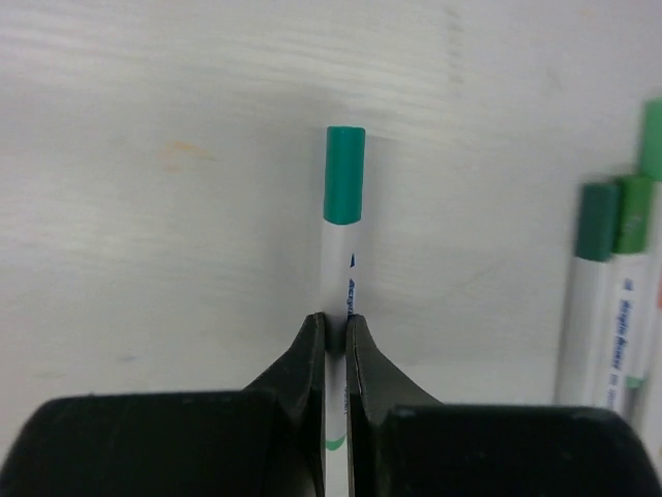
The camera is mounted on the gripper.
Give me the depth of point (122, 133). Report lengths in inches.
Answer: 5.6 inches
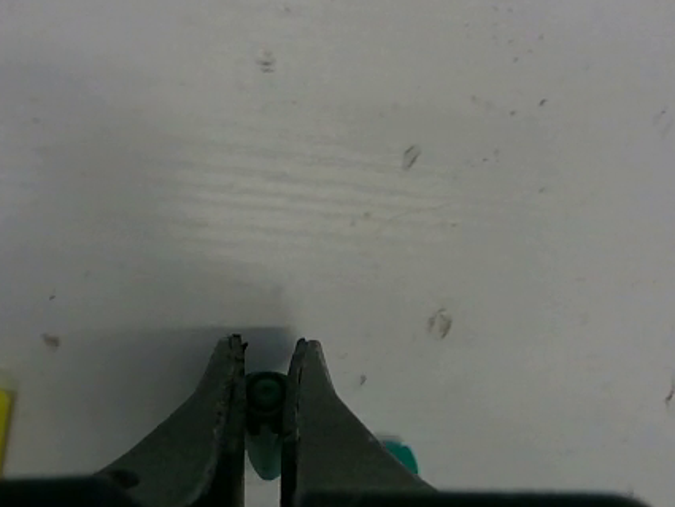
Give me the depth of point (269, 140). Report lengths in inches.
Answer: 5.9 inches
